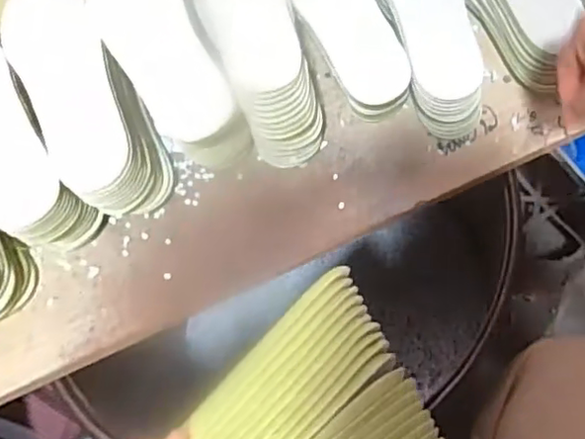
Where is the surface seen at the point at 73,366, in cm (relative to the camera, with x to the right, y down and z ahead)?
(-19.8, 13.0, 62.9)

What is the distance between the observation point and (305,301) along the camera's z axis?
420 millimetres

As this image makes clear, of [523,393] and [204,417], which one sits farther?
[523,393]

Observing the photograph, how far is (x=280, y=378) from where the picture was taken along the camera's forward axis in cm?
40.9

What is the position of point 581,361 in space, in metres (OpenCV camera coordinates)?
(0.281, 0.136, 0.575)

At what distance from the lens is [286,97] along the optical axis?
533 mm

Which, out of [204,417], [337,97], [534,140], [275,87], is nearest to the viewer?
[204,417]

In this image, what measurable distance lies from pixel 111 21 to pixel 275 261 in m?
0.286

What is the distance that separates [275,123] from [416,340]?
481mm

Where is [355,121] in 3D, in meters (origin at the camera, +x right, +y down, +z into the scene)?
(0.069, -0.107, 0.640)

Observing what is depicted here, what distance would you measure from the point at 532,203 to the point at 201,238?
2.279 feet

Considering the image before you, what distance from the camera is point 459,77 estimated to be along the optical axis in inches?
21.15

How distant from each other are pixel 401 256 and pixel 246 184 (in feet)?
1.548

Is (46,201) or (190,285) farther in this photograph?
(190,285)

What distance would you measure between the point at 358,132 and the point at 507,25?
19.3 cm

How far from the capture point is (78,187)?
56.4cm

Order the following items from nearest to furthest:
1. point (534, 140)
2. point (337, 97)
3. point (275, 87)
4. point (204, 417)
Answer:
point (204, 417)
point (275, 87)
point (534, 140)
point (337, 97)

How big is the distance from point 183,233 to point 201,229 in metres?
0.019

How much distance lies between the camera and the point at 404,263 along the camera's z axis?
1.022m

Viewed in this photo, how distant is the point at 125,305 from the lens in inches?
24.78

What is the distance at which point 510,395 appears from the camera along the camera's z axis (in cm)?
61.9

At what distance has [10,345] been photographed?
639 millimetres

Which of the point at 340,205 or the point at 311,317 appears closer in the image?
the point at 311,317
